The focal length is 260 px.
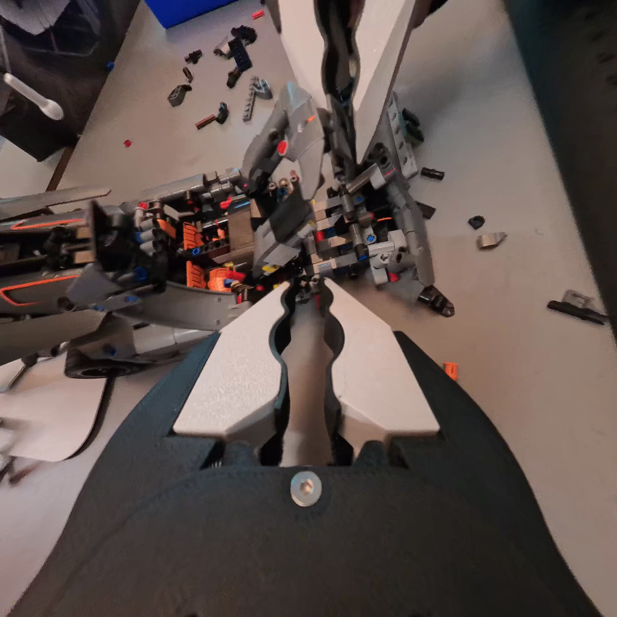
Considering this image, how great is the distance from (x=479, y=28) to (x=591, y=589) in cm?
38.2

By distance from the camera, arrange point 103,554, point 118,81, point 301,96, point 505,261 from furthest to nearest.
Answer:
point 118,81, point 505,261, point 301,96, point 103,554

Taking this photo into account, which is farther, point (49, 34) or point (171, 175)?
point (49, 34)

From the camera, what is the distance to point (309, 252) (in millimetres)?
162

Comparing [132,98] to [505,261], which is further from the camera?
[132,98]

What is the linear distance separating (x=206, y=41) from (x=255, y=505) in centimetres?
51.1

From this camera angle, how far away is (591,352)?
0.439 ft

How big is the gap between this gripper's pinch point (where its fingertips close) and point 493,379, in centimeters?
11.5

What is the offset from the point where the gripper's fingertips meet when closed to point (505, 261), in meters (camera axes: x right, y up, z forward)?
(0.121, 0.014, 0.008)

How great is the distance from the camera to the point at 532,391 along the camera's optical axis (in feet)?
0.44

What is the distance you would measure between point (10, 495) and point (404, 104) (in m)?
0.44

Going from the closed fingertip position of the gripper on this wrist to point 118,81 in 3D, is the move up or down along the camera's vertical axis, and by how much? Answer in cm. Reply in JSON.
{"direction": "up", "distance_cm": 31.6}

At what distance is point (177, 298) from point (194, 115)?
279 millimetres

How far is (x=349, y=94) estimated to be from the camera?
165 mm

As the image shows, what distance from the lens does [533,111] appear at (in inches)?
7.37

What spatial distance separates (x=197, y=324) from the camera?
0.450ft

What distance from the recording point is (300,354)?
17.4 centimetres

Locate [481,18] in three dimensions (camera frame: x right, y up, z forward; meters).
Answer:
(0.154, 0.258, 0.230)

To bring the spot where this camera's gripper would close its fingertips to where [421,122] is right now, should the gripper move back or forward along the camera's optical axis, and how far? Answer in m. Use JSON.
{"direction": "forward", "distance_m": 0.059}

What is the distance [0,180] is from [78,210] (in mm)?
384

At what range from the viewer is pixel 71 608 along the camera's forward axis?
37 millimetres

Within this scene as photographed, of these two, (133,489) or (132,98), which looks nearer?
(133,489)

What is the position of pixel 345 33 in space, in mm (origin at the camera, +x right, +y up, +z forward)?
(21, 155, 146)

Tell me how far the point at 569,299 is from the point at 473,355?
0.193 ft

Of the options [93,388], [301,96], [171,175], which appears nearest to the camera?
[301,96]

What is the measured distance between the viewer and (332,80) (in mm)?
132

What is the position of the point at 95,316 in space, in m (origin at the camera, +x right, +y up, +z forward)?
(-0.117, -0.004, 0.142)
